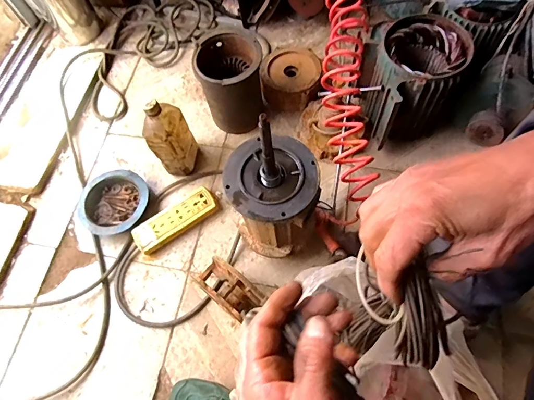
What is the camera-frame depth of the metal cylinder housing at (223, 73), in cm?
83.2
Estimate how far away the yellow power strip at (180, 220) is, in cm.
79.6
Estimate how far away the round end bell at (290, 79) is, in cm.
91.2
